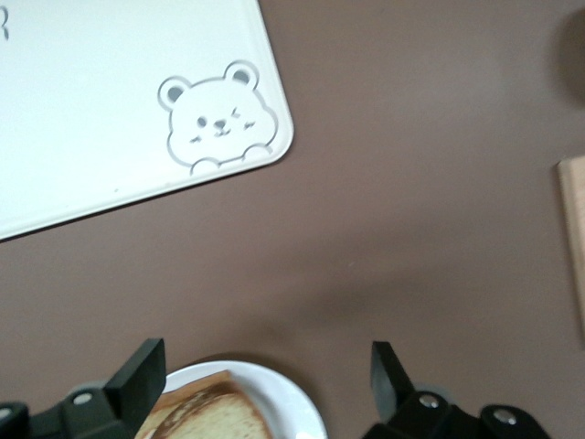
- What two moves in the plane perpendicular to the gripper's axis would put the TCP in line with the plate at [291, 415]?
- It's 0.9 cm right and 17.3 cm down in the gripper's frame.
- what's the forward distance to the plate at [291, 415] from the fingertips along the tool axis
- It's 19.5 cm.
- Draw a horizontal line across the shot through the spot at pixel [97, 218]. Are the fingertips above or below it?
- In the shot, the fingertips are below the spot at pixel [97, 218].
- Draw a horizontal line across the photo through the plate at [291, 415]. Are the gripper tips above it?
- Yes.
